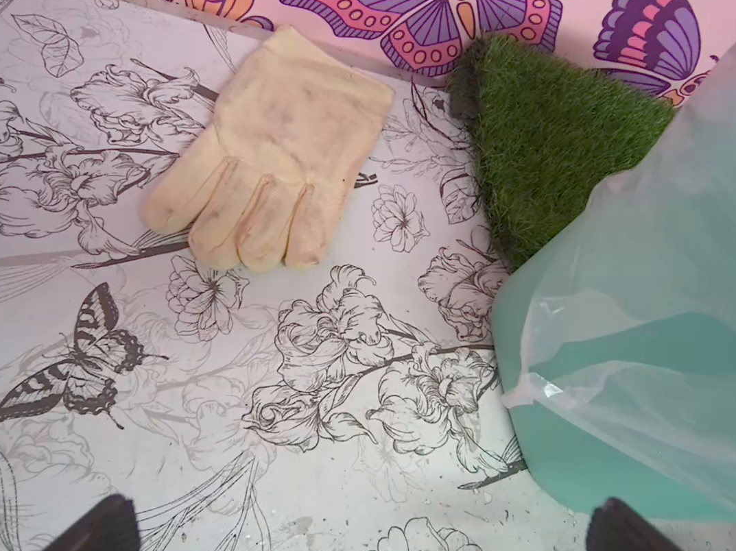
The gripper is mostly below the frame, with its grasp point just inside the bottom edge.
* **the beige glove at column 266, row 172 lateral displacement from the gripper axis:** 8.1 centimeters to the left.
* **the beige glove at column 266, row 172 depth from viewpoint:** 38.0 centimeters.
